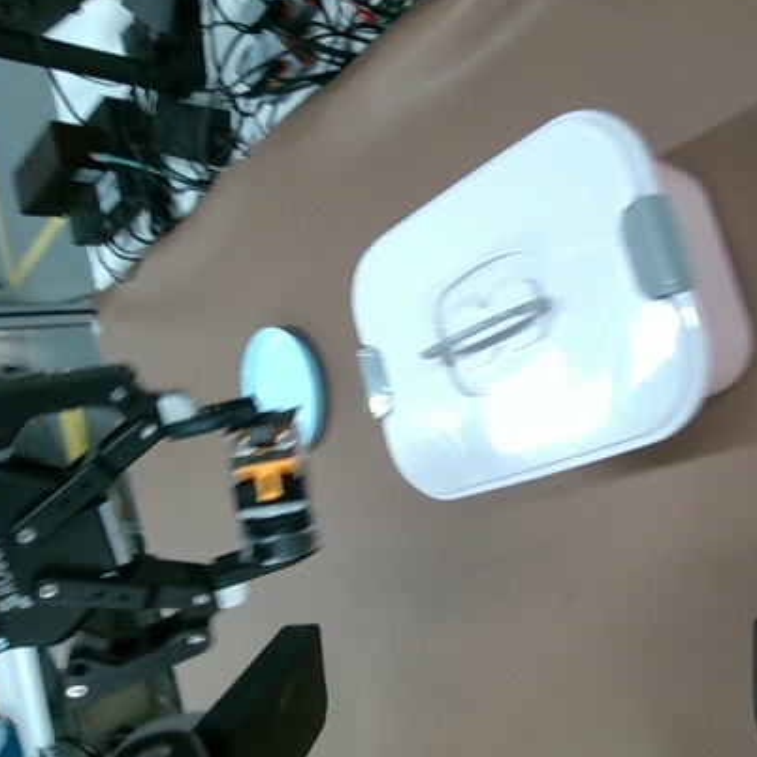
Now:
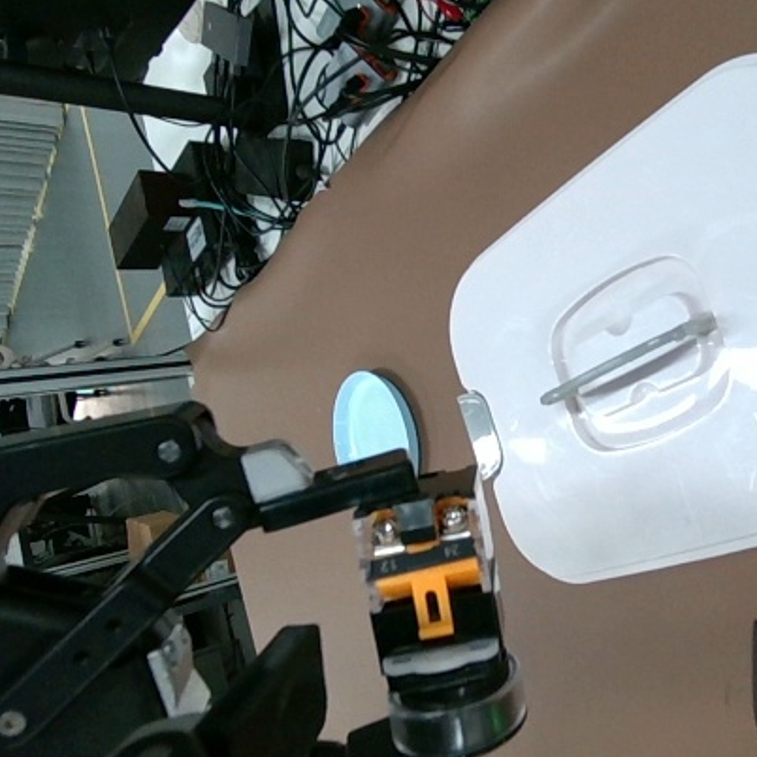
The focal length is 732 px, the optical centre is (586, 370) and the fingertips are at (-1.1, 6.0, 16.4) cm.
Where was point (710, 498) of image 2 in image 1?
[538, 433]
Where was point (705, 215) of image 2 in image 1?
[545, 224]
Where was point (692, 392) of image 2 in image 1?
[532, 354]
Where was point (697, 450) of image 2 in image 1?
[532, 397]
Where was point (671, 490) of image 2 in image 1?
[512, 427]
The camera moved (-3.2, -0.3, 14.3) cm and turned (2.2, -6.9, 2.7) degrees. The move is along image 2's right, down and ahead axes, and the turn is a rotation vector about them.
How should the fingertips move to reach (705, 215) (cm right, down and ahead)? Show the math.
Same point in image 1: (545, 224)
Lens distortion: small
With the camera's turn undone = (545, 224) rotated by (-2.2, 6.9, -2.7) degrees = (627, 253)
Disparity in x = 627 - 705 = -78 px
Pixels from centre = 627 - 586 = 41 px
Depth = (focal length * move right - pixels from centre * move ahead) / disparity = (732 * (-3.2) - 41 * 14.3) / (-78) = (-2342.4 - 586.3) / (-78) = -2928.7 / (-78) = 37.5 cm
Right of the camera = (x - centre x) * depth / focal length = (705 - 586) * 37.5 / 732 = 6.1 cm
Down from the camera = (y - centre y) * depth / focal length = (215 - 370) * 37.5 / 732 = -7.9 cm
Offset = (right, down, depth) - fingertips = (6.1, -7.9, 37.5) - (-1.1, 6.0, 16.4) = (7.2, -13.9, 21.1) cm
Between the fingers? no
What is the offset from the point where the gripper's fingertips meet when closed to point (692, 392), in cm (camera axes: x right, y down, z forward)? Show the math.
Same point in image 1: (532, 354)
Lens distortion: small
With the camera's turn undone = (532, 354) rotated by (-2.2, 6.9, -2.7) degrees = (620, 383)
Disparity in x = 620 - 692 = -72 px
Pixels from centre = 620 - 586 = 34 px
Depth = (focal length * move right - pixels from centre * move ahead) / disparity = (732 * (-3.2) - 34 * 14.3) / (-72) = (-2342.4 - 486.2) / (-72) = -2828.6 / (-72) = 39.3 cm
Right of the camera = (x - centre x) * depth / focal length = (692 - 586) * 39.3 / 732 = 5.7 cm
Down from the camera = (y - centre y) * depth / focal length = (392 - 370) * 39.3 / 732 = 1.2 cm
Offset = (right, down, depth) - fingertips = (5.7, 1.2, 39.3) - (-1.1, 6.0, 16.4) = (6.8, -4.8, 22.9) cm
Between the fingers? no
